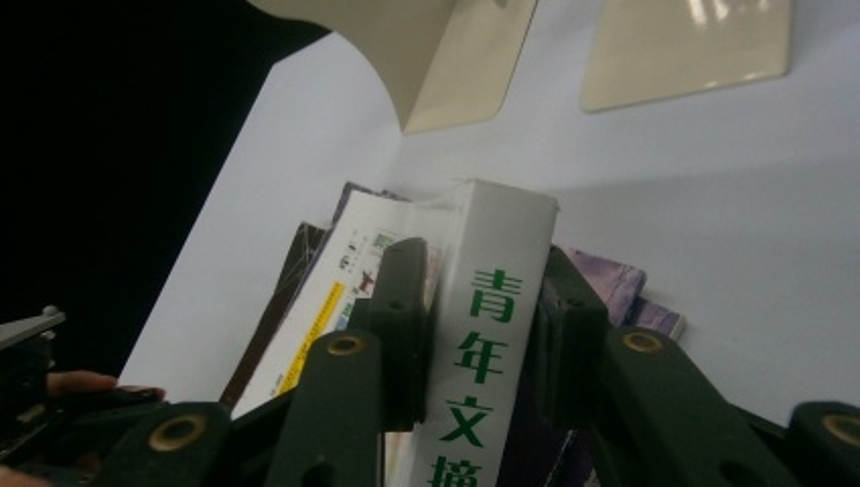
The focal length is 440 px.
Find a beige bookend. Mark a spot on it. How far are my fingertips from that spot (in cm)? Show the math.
Where the fingertips would meet: at (464, 270), depth ≈ 11.2 cm
Beige bookend: at (676, 47), depth ≈ 20.3 cm
Ahead = object depth - fingertip depth = 20.3 - 11.2 = 9.1 cm
Right of the fingertips ≈ 10.6 cm
Down from the fingertips ≈ -9.8 cm
Distance = sqrt(ahead^2 + right^2 + down^2) = sqrt(9.1^2 + 10.6^2 + (-9.8)^2) = 17.1 cm
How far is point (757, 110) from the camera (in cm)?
16.9
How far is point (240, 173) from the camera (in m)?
0.518
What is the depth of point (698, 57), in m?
0.194
